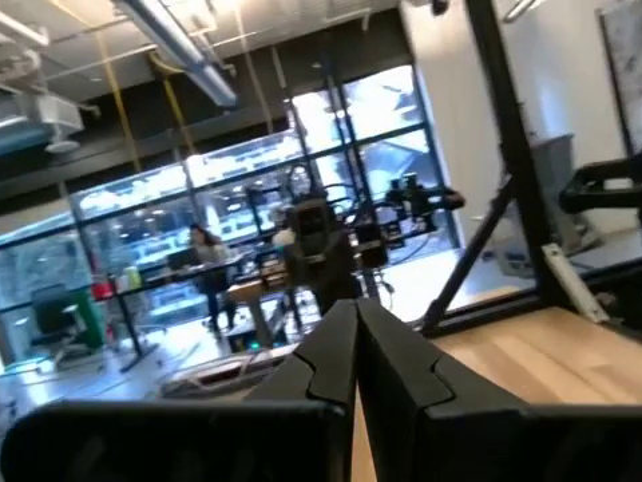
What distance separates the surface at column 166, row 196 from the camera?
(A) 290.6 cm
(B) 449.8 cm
B
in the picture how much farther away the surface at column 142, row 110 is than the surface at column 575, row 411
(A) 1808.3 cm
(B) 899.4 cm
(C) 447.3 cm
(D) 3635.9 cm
C
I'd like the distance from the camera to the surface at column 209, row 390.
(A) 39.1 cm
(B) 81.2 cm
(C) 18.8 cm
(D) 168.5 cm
B
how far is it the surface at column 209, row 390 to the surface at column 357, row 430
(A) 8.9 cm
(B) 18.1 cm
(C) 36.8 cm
C
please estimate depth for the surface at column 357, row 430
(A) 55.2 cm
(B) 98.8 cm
A
